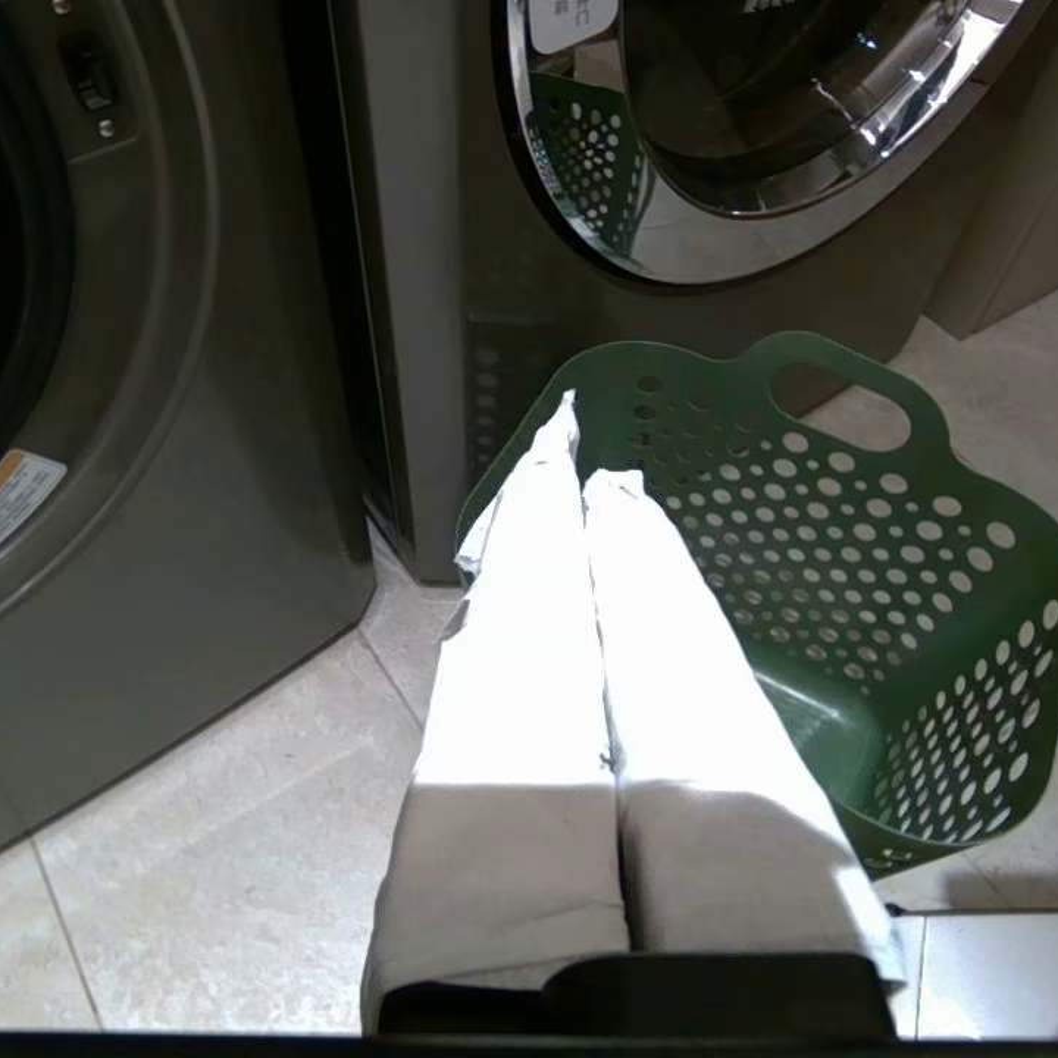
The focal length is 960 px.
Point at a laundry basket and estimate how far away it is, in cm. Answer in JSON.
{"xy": [892, 570], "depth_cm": 73.8}
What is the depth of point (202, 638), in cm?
75.4
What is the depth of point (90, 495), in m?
0.596
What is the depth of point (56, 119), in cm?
46.1
